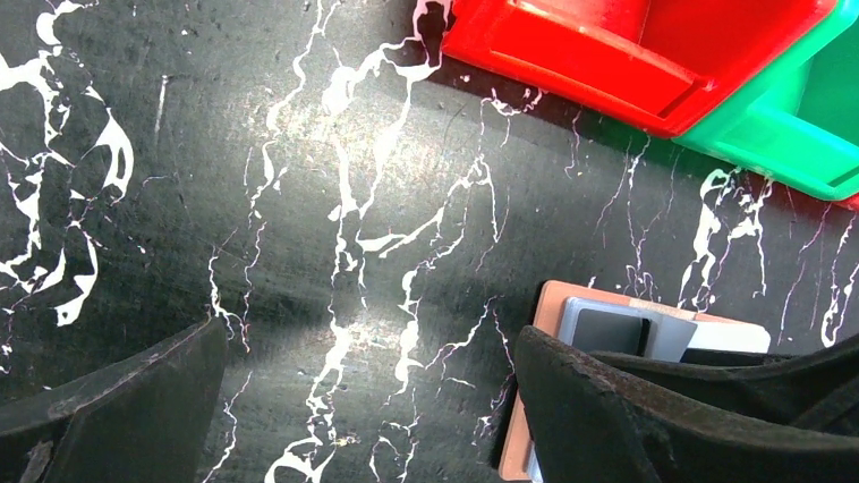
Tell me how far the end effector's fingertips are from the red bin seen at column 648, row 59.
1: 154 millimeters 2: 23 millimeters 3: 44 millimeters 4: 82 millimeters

1

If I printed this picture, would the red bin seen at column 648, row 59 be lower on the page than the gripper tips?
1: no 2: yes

1

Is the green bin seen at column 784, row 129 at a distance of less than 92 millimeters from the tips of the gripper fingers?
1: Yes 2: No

2

